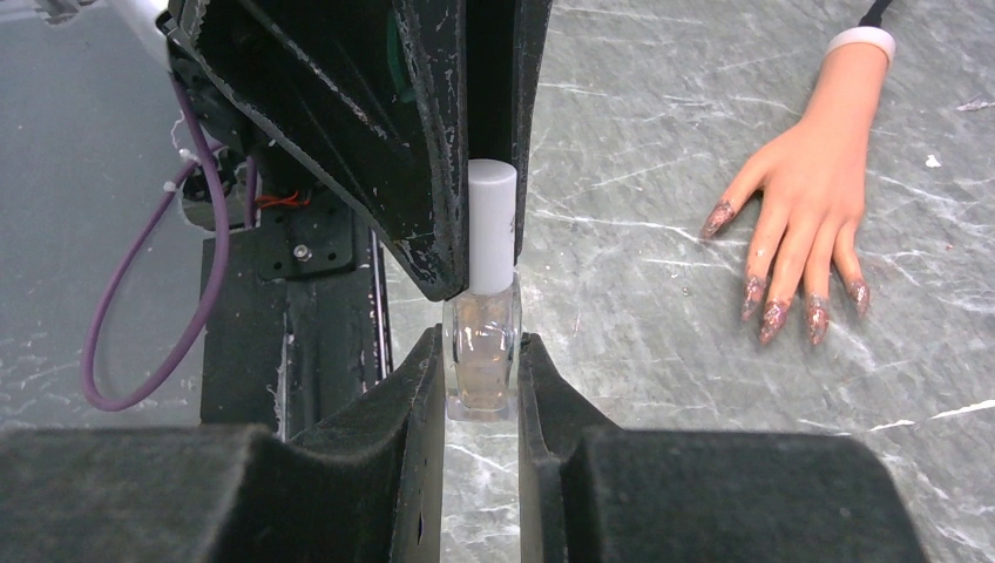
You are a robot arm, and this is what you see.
Input: Find the distance between the white cap @ (492, 175) and the small bottle @ (481, 313).
Output: ~3.4 cm
Input: Give me a length estimate for the white cap @ (492, 175).
Output: ~3.1 cm
Input: In the real world, how wide is the white cap @ (492, 175)?
Output: ~1.1 cm
